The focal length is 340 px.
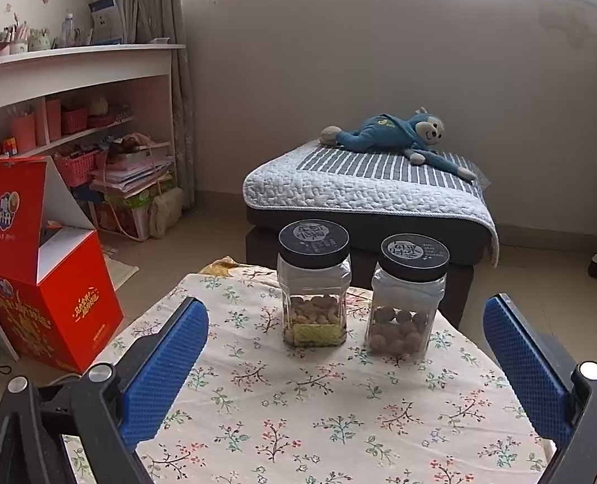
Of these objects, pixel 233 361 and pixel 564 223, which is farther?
pixel 564 223

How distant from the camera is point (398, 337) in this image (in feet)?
1.433

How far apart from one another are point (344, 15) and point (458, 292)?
1.006 metres

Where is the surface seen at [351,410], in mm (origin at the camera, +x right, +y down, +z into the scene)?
(60, 213, 390)

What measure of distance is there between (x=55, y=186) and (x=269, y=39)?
0.937 m

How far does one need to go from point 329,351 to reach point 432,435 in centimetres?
19.1

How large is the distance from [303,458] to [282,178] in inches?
23.68

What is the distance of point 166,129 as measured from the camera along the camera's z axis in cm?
130.6

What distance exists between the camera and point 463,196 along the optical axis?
2.192ft

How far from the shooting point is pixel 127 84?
123.9cm

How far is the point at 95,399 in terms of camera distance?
0.068 m

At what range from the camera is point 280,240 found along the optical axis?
1.439 ft

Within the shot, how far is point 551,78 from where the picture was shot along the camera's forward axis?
2.932ft

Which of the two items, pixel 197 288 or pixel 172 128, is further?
pixel 172 128

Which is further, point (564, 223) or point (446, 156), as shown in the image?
point (564, 223)

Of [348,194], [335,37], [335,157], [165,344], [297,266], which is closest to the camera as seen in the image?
[165,344]

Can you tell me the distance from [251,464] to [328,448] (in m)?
0.089

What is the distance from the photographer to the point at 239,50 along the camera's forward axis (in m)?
1.196

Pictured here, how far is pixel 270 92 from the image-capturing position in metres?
1.244

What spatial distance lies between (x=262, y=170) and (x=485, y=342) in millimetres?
738

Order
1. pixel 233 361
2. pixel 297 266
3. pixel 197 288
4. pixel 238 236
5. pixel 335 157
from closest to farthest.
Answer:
pixel 297 266 → pixel 233 361 → pixel 197 288 → pixel 335 157 → pixel 238 236

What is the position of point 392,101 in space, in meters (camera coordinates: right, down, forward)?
(0.332, -0.504, 1.131)

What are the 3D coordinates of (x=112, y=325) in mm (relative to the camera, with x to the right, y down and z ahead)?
(-524, 243, 843)
